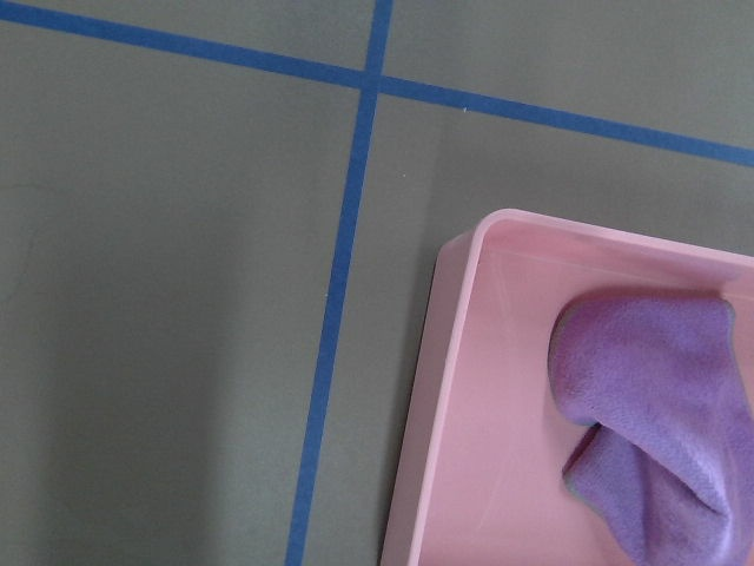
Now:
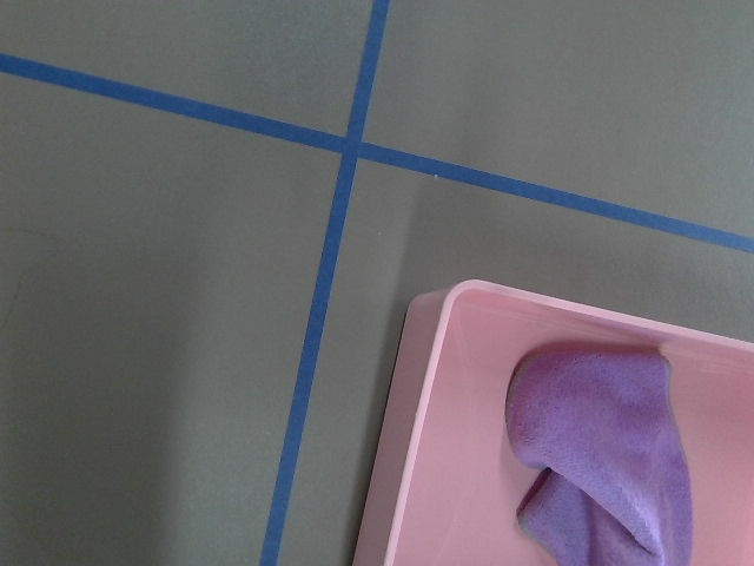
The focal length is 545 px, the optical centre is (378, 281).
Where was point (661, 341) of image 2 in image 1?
[722, 281]
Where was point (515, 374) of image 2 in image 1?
[557, 323]
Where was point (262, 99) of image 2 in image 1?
[271, 34]
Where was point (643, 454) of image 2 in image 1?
[704, 406]
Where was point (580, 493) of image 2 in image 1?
[633, 450]
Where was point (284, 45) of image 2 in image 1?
out of view
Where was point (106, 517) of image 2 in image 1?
[133, 478]
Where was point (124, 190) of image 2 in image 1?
[132, 139]
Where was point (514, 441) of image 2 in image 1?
[557, 395]
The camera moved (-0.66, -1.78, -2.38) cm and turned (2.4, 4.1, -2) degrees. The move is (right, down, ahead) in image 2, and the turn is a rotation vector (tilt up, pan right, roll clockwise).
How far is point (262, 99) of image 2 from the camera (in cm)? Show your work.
Match in image 1: (271, 34)
Lens distortion: small
With the camera's turn undone = (271, 34) rotated by (-2.4, -4.1, 2) degrees = (241, 53)
Disparity in y = 53 - 99 = -46 px
Pixels from centre = 53 - 281 = -228 px
Depth = (focal length * move down - pixels from centre * move ahead) / disparity = (545 * (-1.78) - (-228) * (-2.38)) / (-46) = (-970.1 - 542.64) / (-46) = -1512.74 / (-46) = 32.9 cm
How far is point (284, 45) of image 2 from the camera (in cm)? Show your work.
Match in image 1: out of view, so can't triangulate
Depth: about 33.2 cm
